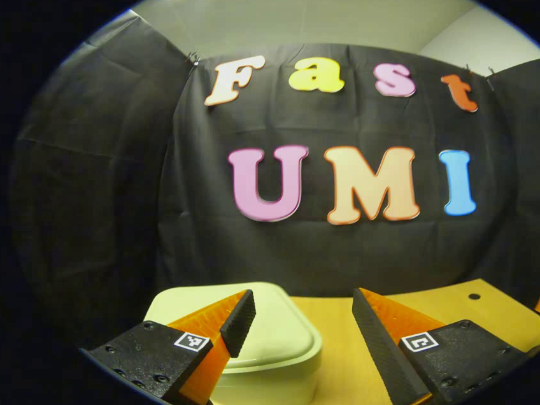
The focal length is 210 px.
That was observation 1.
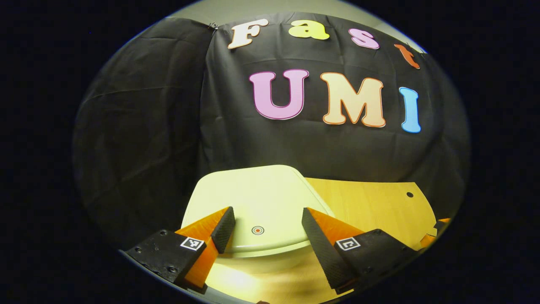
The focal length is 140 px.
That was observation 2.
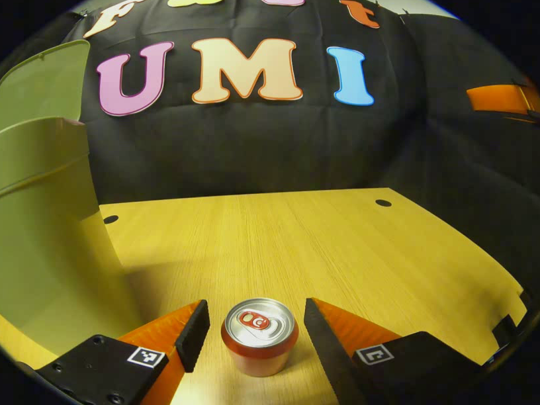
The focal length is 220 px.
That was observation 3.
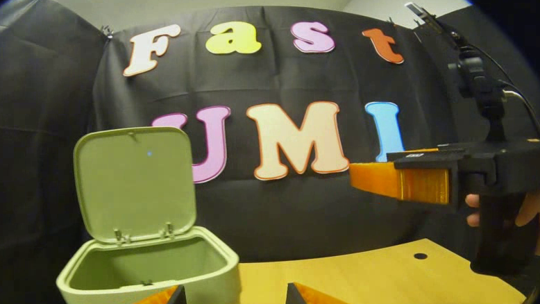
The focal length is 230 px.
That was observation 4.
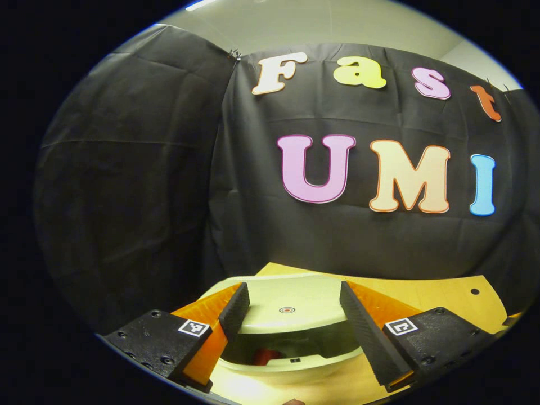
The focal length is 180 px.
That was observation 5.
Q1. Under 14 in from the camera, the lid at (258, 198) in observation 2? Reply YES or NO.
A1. YES.

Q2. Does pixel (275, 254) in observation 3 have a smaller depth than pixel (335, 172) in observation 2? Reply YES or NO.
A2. YES.

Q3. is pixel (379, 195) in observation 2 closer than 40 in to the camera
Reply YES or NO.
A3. YES.

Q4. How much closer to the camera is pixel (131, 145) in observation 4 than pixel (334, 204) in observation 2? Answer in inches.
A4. 7.1 in.

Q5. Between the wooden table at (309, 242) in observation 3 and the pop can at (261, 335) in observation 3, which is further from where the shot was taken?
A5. The wooden table.

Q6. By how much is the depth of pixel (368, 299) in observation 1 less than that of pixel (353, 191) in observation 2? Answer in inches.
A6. 16.8 in.

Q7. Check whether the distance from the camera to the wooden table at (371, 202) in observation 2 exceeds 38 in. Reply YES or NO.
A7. NO.

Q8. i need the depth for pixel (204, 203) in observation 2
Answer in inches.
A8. 6.9 in.

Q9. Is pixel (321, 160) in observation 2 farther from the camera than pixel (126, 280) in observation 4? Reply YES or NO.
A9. YES.

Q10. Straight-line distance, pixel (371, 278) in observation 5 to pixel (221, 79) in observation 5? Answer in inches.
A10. 49.8 in.

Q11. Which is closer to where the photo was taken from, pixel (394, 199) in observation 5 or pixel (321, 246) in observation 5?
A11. Pixel (394, 199) in observation 5.

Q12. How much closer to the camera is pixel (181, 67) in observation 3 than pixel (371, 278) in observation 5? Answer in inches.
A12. 4.6 in.

